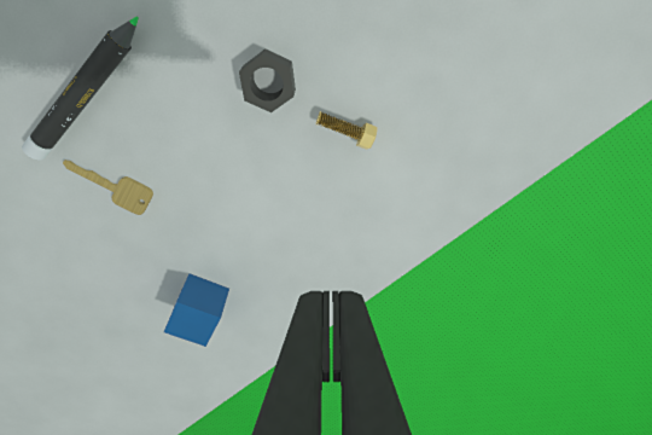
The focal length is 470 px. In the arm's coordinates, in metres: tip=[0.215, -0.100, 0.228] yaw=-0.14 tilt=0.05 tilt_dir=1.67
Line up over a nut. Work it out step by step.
Nut: pixel (262, 96)
Where the gripper would land: (333, 111)
Error right in the image: about -0.037 m
Error up in the image: about 0.011 m
Image right, in the arm's axes = (cos(yaw), sin(yaw)) = (cos(-0.14), sin(-0.14)) = (0.990, -0.140)
Image up, in the arm's axes = (-sin(yaw), cos(yaw)) = (0.140, 0.990)
Move = error right * image right + error up * image up = -0.037 * (0.990, -0.140) + 0.011 * (0.140, 0.990) = (-0.035, 0.016) m
New position = tip + move = (0.215, -0.100) + (-0.035, 0.016) = (0.180, -0.084) m
Length of the move = sqrt((-0.035)^2 + 0.016^2) = 0.038 m
Lined up to begin with (within 0.02 m)? 0.038 >= 0.02, so no
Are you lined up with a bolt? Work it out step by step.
Bolt: pixel (349, 129)
Where the gripper would land: (333, 111)
Error right in the image: about 0.009 m
Error up in the image: about -0.007 m
Image right, in the arm's axes = (cos(yaw), sin(yaw)) = (cos(-0.14), sin(-0.14)) = (0.990, -0.140)
Image up, in the arm's axes = (-sin(yaw), cos(yaw)) = (0.140, 0.990)
Move = error right * image right + error up * image up = 0.009 * (0.990, -0.140) + (-0.007) * (0.140, 0.990) = (0.008, -0.008) m
New position = tip + move = (0.215, -0.100) + (0.008, -0.008) = (0.223, -0.108) m
Length of the move = sqrt(0.008^2 + (-0.008)^2) = 0.011 m
Lined up (within 0.02 m)? 0.011 < 0.02, so yes
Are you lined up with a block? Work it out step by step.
Block: pixel (197, 311)
Where the gripper would land: (333, 111)
Error right in the image: about -0.085 m
Error up in the image: about -0.119 m
Image right, in the arm's axes = (cos(yaw), sin(yaw)) = (cos(-0.14), sin(-0.14)) = (0.990, -0.140)
Image up, in the arm's axes = (-sin(yaw), cos(yaw)) = (0.140, 0.990)
Move = error right * image right + error up * image up = -0.085 * (0.990, -0.140) + (-0.119) * (0.140, 0.990) = (-0.101, -0.106) m
New position = tip + move = (0.215, -0.100) + (-0.101, -0.106) = (0.114, -0.206) m
Length of the move = sqrt((-0.101)^2 + (-0.106)^2) = 0.146 m
Lined up (within 0.02 m)? 0.146 >= 0.02, so no
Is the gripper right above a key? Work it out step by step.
Key: pixel (122, 190)
Where the gripper would land: (333, 111)
Error right in the image: about -0.125 m
Error up in the image: about -0.047 m
Image right, in the arm's axes = (cos(yaw), sin(yaw)) = (cos(-0.14), sin(-0.14)) = (0.990, -0.140)
Image up, in the arm's axes = (-sin(yaw), cos(yaw)) = (0.140, 0.990)
Move = error right * image right + error up * image up = -0.125 * (0.990, -0.140) + (-0.047) * (0.140, 0.990) = (-0.130, -0.029) m
New position = tip + move = (0.215, -0.100) + (-0.130, -0.029) = (0.085, -0.129) m
Length of the move = sqrt((-0.130)^2 + (-0.029)^2) = 0.133 m
Lined up (within 0.02 m)? 0.133 >= 0.02, so no
